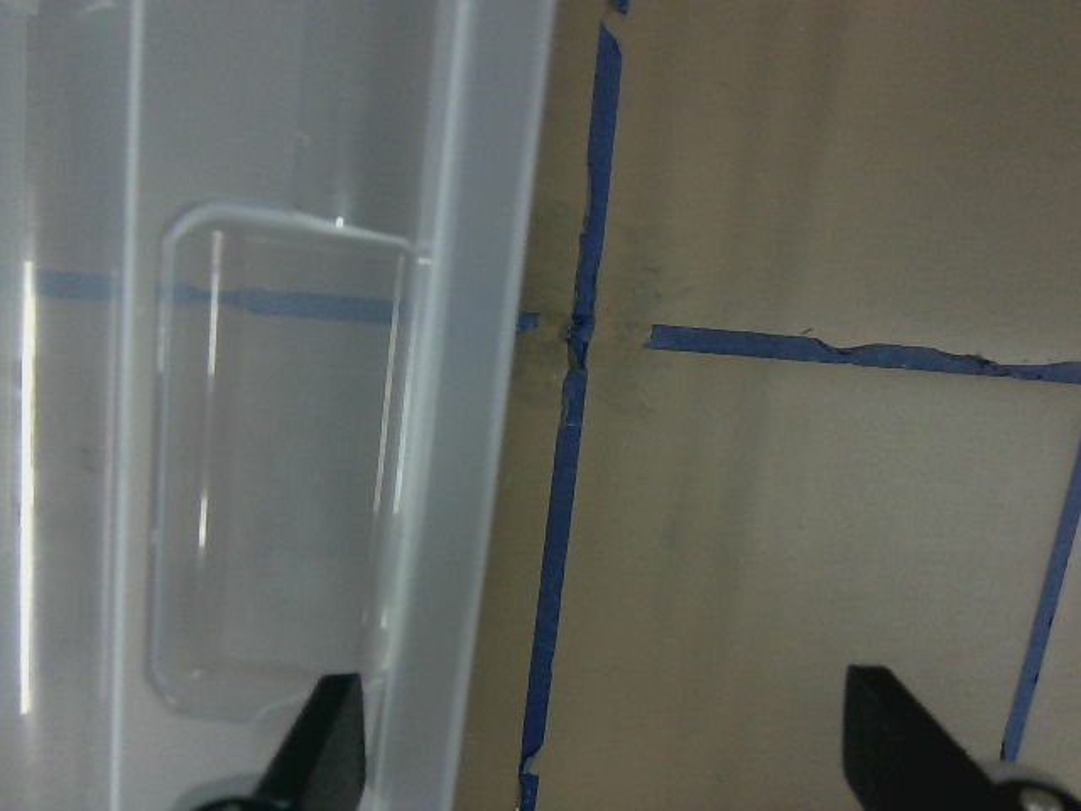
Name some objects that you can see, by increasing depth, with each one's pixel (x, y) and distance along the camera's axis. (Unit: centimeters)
1. blue tape strip: [53, 284]; 28.8 cm
2. clear plastic container: [260, 259]; 29.6 cm
3. blue tape strip: [608, 65]; 29.6 cm
4. blue tape strip: [326, 308]; 30.3 cm
5. blue tape strip: [527, 320]; 31.3 cm
6. blue tape strip: [664, 337]; 32.2 cm

